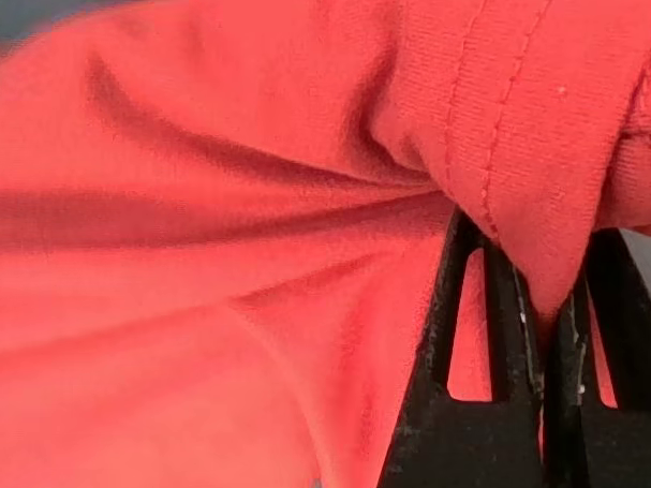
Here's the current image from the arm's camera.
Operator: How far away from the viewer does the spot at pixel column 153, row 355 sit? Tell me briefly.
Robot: Somewhere near 0.188 m.
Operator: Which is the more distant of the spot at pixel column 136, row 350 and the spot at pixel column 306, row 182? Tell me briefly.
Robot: The spot at pixel column 136, row 350, I'd say.
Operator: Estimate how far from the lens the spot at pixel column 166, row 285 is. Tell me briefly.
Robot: Somewhere near 0.171 m.
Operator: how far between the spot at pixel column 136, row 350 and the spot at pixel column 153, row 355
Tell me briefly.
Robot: I'd say 0.004 m.
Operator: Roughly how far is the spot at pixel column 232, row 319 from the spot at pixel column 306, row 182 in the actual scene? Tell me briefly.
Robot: They're about 0.045 m apart.
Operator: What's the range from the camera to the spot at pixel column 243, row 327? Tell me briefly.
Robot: 0.176 m or so.
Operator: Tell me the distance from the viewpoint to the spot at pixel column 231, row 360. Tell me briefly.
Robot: Somewhere near 0.186 m.
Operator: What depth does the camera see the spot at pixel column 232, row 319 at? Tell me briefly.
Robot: Approximately 0.176 m.
